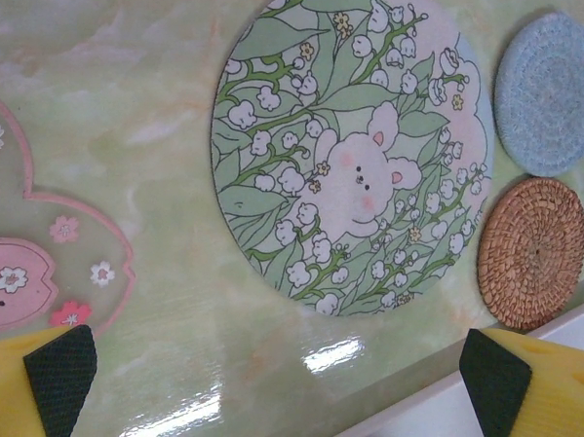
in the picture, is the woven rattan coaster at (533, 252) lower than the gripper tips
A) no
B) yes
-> A
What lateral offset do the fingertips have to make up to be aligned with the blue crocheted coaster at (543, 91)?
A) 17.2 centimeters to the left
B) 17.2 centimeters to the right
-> B
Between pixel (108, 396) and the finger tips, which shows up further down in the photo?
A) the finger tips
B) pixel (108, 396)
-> B
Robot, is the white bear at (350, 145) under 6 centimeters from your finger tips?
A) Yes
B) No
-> B
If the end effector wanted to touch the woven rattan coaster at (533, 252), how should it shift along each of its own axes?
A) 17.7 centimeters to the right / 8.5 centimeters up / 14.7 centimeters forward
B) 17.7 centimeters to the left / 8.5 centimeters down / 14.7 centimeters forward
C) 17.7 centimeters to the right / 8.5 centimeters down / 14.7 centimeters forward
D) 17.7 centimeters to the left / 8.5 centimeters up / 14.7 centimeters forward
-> C
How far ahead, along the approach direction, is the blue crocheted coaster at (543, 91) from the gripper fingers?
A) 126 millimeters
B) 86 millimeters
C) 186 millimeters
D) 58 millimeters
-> C
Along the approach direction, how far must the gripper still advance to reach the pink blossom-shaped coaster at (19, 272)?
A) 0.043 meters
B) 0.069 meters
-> A
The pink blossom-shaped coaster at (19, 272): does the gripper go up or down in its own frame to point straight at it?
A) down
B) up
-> A
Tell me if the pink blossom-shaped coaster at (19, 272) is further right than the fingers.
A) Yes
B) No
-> B
